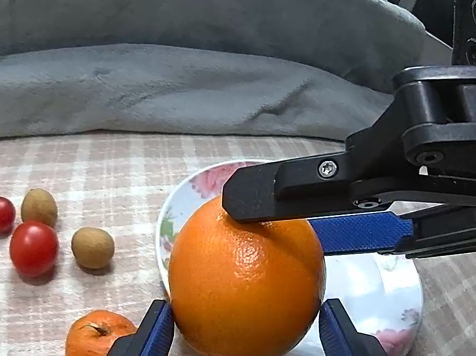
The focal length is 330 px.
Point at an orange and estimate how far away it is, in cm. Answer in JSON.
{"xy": [245, 286], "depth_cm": 10.4}
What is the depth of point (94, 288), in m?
0.174
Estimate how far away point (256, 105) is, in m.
0.331
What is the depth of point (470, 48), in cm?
10.6
